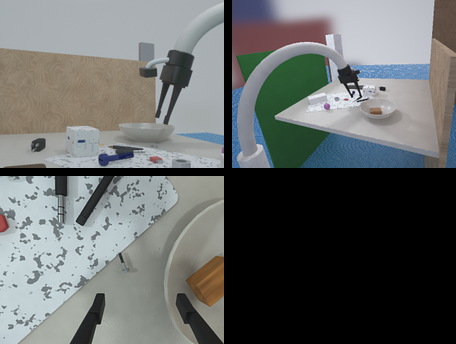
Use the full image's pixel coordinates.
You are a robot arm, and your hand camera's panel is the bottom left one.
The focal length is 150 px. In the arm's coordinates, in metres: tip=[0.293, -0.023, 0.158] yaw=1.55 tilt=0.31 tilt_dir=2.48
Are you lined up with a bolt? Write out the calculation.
Bolt: pixel (123, 263)
Going straight down, the gripper lands at: (125, 278)
Offset right in the picture ≈ -0.005 m
Offset up in the picture ≈ 0.021 m
Picture right, in the arm's axes = (cos(yaw), sin(yaw)) = (cos(1.55), sin(1.55)) = (0.021, 1.000)
Picture up, in the arm's axes = (-sin(yaw), cos(yaw)) = (-1.000, 0.021)
Move = offset right × picture right + offset up × picture up = -0.005 × (0.021, 1.000) + 0.021 × (-1.000, 0.021) = (-0.021, -0.005) m
Target = tip + move = (0.293, -0.023) + (-0.021, -0.005) = (0.272, -0.028) m
Length of the move = √((-0.021)² + (-0.005)²) = 0.022 m
Lined up (within 0.02 m)? 0.022 ≥ 0.02, so no
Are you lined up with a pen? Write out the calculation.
Pen: pixel (94, 199)
Going straight down, the gripper lands at: (125, 278)
Offset right in the picture ≈ -0.038 m
Offset up in the picture ≈ 0.092 m
Picture right, in the arm's axes = (cos(yaw), sin(yaw)) = (cos(1.55), sin(1.55)) = (0.021, 1.000)
Picture up, in the arm's axes = (-sin(yaw), cos(yaw)) = (-1.000, 0.021)
Move = offset right × picture right + offset up × picture up = -0.038 × (0.021, 1.000) + 0.092 × (-1.000, 0.021) = (-0.093, -0.036) m
Target = tip + move = (0.293, -0.023) + (-0.093, -0.036) = (0.200, -0.059) m
Length of the move = √((-0.093)² + (-0.036)²) = 0.100 m
Lined up (within 0.02 m)? 0.100 ≥ 0.02, so no
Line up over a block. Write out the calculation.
Block: pixel (214, 280)
Going straight down, the gripper lands at: (125, 278)
Offset right in the picture ≈ 0.109 m
Offset up in the picture ≈ 0.000 m
Picture right, in the arm's axes = (cos(yaw), sin(yaw)) = (cos(1.55), sin(1.55)) = (0.021, 1.000)
Picture up, in the arm's axes = (-sin(yaw), cos(yaw)) = (-1.000, 0.021)
Move = offset right × picture right + offset up × picture up = 0.109 × (0.021, 1.000) + 0.000 × (-1.000, 0.021) = (0.002, 0.109) m
Target = tip + move = (0.293, -0.023) + (0.002, 0.109) = (0.295, 0.086) m
Length of the move = √(0.002² + 0.109²) = 0.109 m
Lined up before the move (within 0.02 m)? 0.109 ≥ 0.02, so no
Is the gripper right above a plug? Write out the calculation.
Plug: pixel (61, 195)
Going straight down, the gripper lands at: (125, 278)
Offset right in the picture ≈ -0.071 m
Offset up in the picture ≈ 0.096 m
Picture right, in the arm's axes = (cos(yaw), sin(yaw)) = (cos(1.55), sin(1.55)) = (0.021, 1.000)
Picture up, in the arm's axes = (-sin(yaw), cos(yaw)) = (-1.000, 0.021)
Move = offset right × picture right + offset up × picture up = -0.071 × (0.021, 1.000) + 0.096 × (-1.000, 0.021) = (-0.097, -0.069) m
Target = tip + move = (0.293, -0.023) + (-0.097, -0.069) = (0.196, -0.092) m
Length of the move = √((-0.097)² + (-0.069)²) = 0.119 m
Lined up (within 0.02 m)? 0.119 ≥ 0.02, so no
